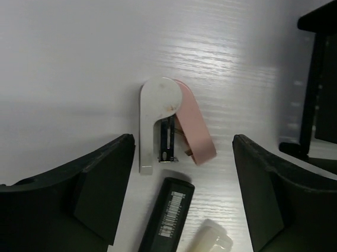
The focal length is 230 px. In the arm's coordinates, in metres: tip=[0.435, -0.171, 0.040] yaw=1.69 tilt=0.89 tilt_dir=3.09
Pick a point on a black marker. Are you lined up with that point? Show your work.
Black marker: at (167, 216)
Where the gripper would land, going straight down: (177, 135)
Offset right in the image ≈ -0.009 m
Offset up in the image ≈ -0.055 m
Image right, in the arm's axes = (cos(yaw), sin(yaw)) = (cos(1.69), sin(1.69)) = (-0.119, 0.993)
Image up, in the arm's axes = (-sin(yaw), cos(yaw)) = (-0.993, -0.119)
Move = offset right × image right + offset up × image up = -0.009 × (-0.119, 0.993) + (-0.055) × (-0.993, -0.119) = (0.056, -0.002) m
Target = tip + move = (0.435, -0.171) + (0.056, -0.002) = (0.491, -0.173) m
Distance to move = √(0.056² + (-0.002)²) = 0.056 m
Lined up (within 0.02 m)? 0.056 ≥ 0.02, so no
